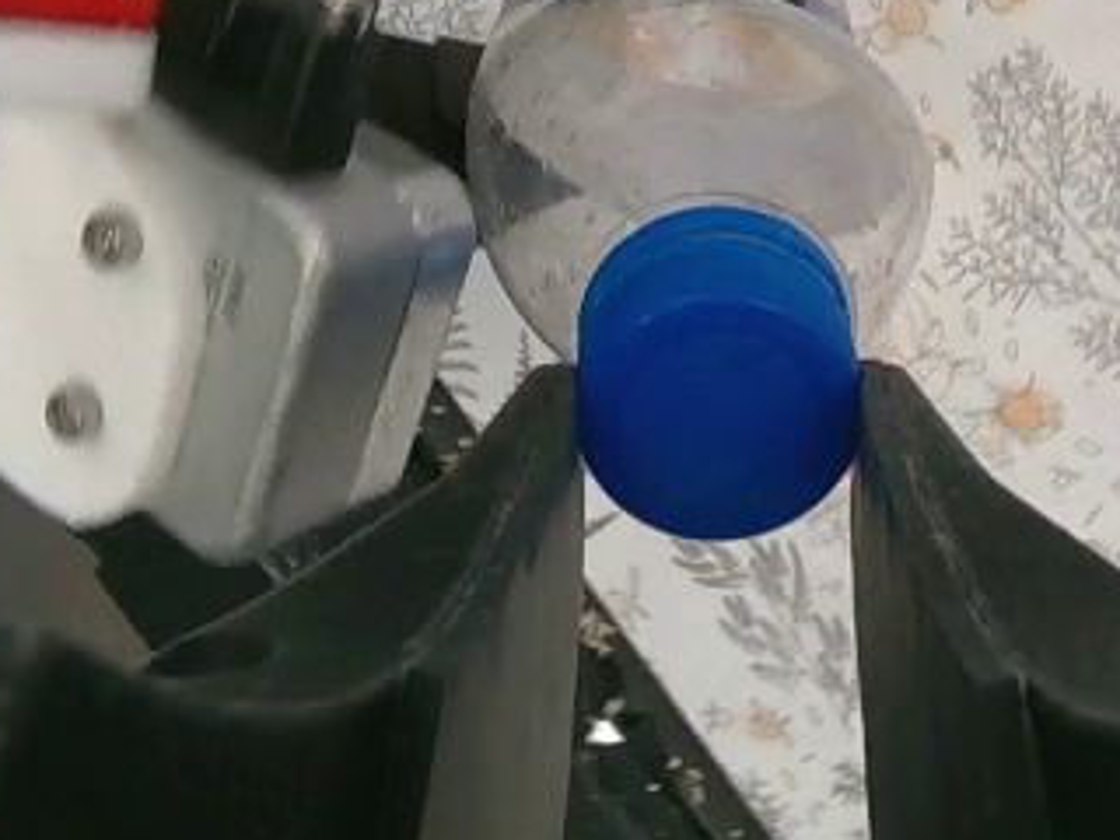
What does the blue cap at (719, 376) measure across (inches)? 1.1 inches
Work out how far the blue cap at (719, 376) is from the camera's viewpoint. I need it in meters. 0.136 meters
